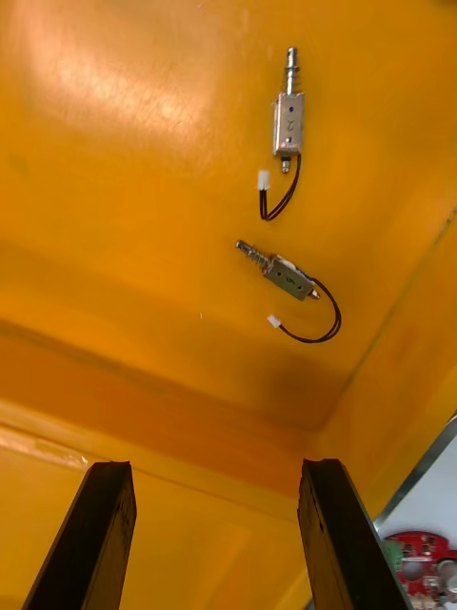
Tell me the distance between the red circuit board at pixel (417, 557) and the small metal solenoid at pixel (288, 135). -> Straight line: 34.7 cm.
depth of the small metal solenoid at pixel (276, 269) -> About 22.2 cm from the camera.
